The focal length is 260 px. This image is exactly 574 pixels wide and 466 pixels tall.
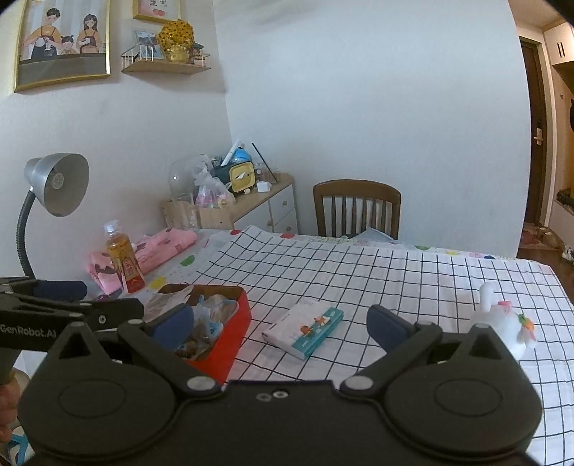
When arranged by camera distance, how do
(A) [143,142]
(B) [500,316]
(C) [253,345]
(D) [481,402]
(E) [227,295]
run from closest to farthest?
(D) [481,402], (B) [500,316], (C) [253,345], (E) [227,295], (A) [143,142]

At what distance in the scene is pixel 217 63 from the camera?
4.046ft

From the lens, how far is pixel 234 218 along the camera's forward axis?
0.936m

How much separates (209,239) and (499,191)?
1.332m

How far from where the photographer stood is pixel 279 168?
1.423 metres

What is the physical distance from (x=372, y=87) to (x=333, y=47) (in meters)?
0.283

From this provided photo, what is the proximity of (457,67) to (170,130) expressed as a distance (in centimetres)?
135.0

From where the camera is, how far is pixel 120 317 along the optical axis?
144mm

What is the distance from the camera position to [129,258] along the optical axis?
58.7 centimetres

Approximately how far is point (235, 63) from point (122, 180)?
920 millimetres

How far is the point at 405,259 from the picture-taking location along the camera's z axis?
1.937ft

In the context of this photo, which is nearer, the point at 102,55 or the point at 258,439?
the point at 258,439

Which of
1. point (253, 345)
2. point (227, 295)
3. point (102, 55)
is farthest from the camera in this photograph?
point (102, 55)

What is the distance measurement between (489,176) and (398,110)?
553 millimetres

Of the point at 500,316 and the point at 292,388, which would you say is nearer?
the point at 292,388

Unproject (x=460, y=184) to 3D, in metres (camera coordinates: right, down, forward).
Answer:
(0.868, -0.290, 1.060)

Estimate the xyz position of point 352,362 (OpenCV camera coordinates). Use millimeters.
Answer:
(104, 174, 357)

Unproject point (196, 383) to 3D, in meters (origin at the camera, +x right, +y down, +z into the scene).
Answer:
(-0.020, 0.033, 0.055)

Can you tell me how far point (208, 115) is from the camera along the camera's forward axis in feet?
4.089

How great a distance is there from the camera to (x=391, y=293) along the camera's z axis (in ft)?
1.600

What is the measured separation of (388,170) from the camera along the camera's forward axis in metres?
1.195

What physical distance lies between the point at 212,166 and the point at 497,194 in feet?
4.627

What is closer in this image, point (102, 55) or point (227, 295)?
point (227, 295)
